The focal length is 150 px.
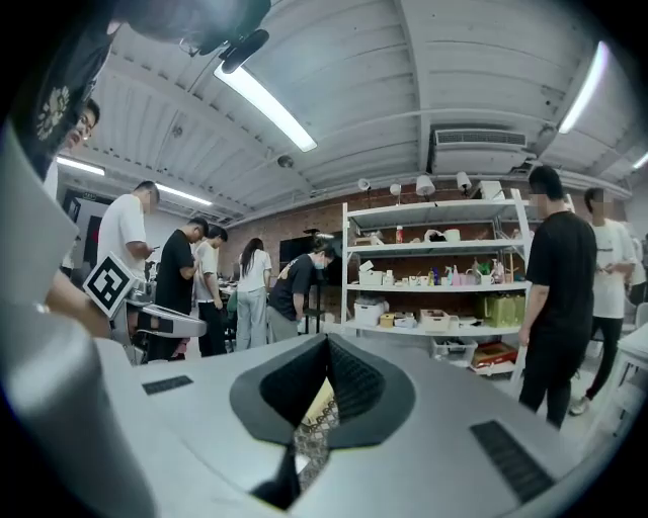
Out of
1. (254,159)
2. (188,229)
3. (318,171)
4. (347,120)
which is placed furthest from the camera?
(318,171)

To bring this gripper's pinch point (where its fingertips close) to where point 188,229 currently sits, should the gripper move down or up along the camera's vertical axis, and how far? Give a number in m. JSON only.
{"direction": "up", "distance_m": 0.318}

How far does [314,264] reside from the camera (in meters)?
1.32

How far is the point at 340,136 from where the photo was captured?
1592mm

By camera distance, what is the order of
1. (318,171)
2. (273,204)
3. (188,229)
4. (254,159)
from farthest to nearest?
1. (273,204)
2. (318,171)
3. (254,159)
4. (188,229)

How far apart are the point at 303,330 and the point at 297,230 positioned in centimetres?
175.1

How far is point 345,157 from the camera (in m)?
1.98

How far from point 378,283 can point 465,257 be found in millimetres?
1229

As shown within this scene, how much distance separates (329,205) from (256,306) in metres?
1.92

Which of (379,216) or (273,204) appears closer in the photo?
(379,216)

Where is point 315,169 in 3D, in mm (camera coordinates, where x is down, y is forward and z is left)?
(-1459, 2276, 204)

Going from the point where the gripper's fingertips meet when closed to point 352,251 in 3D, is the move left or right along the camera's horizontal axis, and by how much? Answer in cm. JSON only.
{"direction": "right", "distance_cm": 27.7}

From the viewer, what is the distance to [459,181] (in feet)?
4.01

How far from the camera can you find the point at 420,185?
1377 millimetres

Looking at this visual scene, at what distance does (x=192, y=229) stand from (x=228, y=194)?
7.552 feet

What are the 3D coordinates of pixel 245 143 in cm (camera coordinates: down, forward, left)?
(-139.8, 144.8, 99.5)

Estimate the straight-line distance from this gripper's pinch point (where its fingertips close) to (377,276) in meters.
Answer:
1.47

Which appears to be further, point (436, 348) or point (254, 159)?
point (254, 159)

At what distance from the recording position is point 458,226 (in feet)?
5.24

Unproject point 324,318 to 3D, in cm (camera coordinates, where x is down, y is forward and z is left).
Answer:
(95.3, 234.3, 5.4)

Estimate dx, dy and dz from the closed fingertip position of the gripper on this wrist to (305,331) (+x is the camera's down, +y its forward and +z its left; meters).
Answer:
(1.044, 2.049, 0.334)

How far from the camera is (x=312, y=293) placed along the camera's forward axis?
88.01 inches

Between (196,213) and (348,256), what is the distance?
4.31m

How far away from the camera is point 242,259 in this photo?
1.61 meters

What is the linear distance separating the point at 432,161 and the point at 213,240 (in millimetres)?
2857

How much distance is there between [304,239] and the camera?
7.076 feet

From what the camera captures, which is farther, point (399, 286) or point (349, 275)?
point (349, 275)
